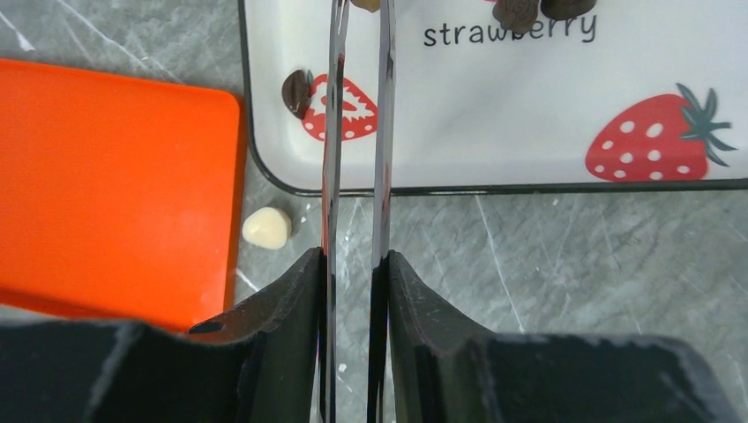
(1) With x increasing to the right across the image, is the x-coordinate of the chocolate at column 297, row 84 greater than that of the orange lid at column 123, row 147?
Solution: yes
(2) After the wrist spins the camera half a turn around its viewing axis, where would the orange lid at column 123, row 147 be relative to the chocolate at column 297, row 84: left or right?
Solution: right
